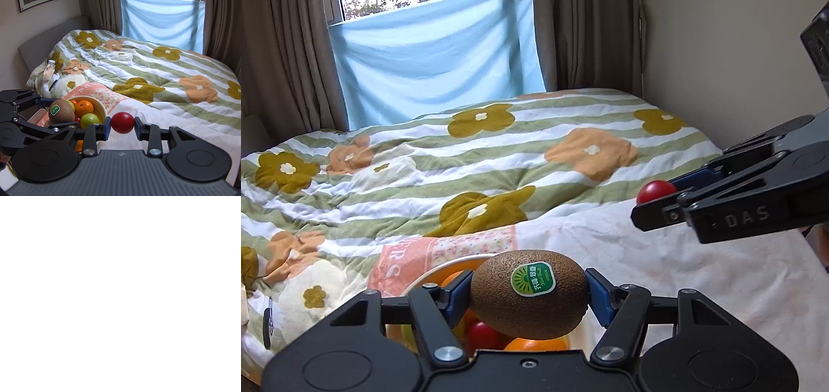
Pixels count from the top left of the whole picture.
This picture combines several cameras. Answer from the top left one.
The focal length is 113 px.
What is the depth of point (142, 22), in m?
1.264
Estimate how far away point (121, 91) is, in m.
0.652
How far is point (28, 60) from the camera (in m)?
0.849
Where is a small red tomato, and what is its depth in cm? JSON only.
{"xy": [122, 125], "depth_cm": 12.9}
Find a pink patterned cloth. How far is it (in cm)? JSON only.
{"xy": [105, 94], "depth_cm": 38.6}
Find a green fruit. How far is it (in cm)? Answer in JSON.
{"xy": [89, 120], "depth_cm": 26.1}
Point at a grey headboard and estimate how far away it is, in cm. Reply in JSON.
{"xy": [45, 43], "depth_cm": 97.3}
